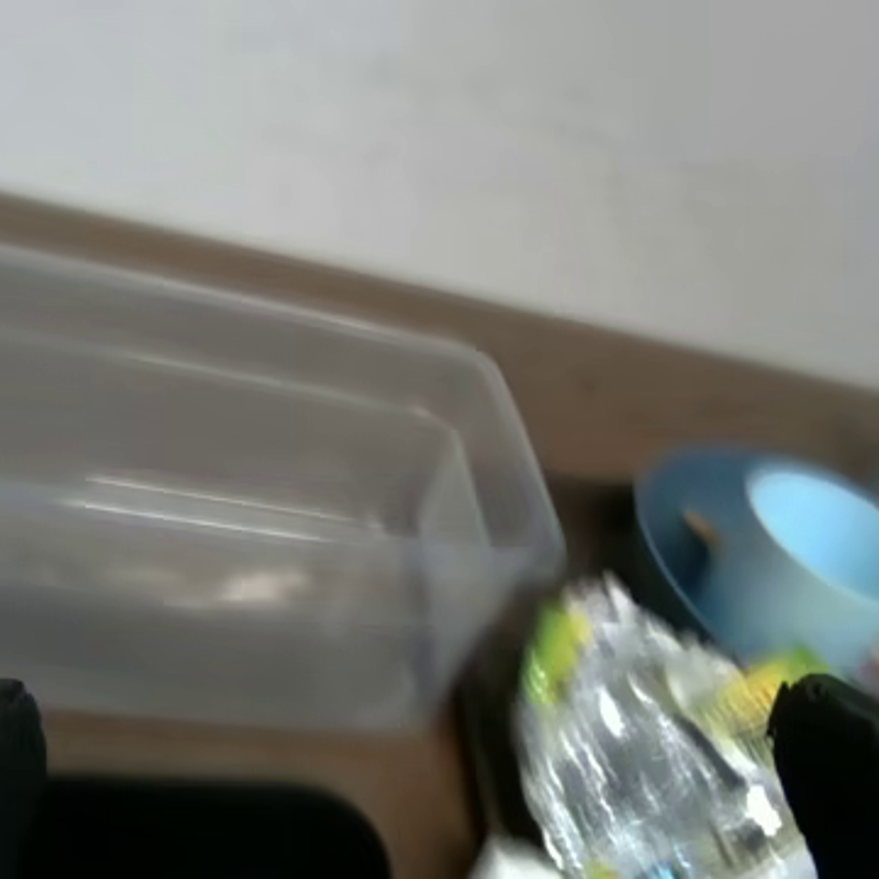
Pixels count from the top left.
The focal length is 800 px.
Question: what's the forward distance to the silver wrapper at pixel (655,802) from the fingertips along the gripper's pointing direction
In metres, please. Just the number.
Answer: 0.098

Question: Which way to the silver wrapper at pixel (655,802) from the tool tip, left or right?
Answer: right

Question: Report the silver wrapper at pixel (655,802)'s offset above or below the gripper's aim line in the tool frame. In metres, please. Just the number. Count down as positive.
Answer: 0.134

